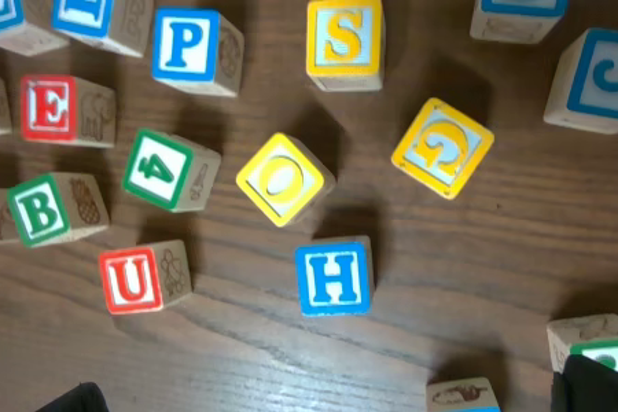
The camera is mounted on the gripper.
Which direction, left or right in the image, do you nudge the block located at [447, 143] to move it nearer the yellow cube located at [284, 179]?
left
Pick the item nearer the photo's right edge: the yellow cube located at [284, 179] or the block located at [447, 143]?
the block
